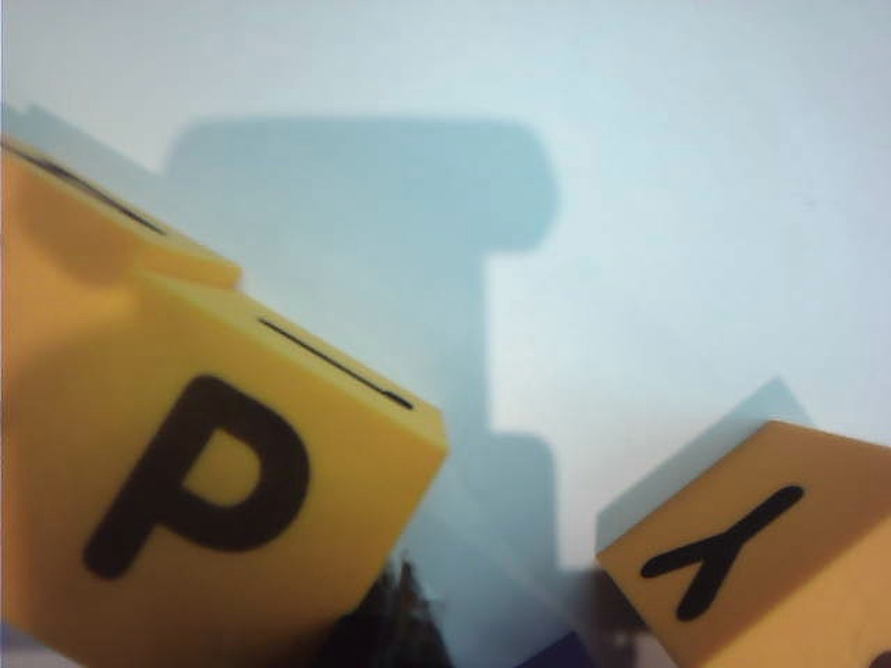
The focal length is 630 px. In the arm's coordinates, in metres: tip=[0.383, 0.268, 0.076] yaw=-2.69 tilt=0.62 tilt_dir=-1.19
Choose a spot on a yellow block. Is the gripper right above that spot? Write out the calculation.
Yellow block: at (215, 479)
Where the gripper would land: (405, 515)
Gap right in the image ≈ -0.026 m
Gap up in the image ≈ 0.015 m
Image right, in the arm's axes = (cos(yaw), sin(yaw)) = (cos(-2.69), sin(-2.69)) = (-0.900, -0.436)
Image up, in the arm's axes = (-sin(yaw), cos(yaw)) = (0.436, -0.900)
Move = gap right × image right + gap up × image up = -0.026 × (-0.900, -0.436) + 0.015 × (0.436, -0.900) = (0.030, -0.002) m
Target = tip + move = (0.383, 0.268) + (0.030, -0.002) = (0.413, 0.266) m
Length of the move = √(0.030² + (-0.002)²) = 0.030 m
Lined up (within 0.02 m)? 0.030 ≥ 0.02, so no
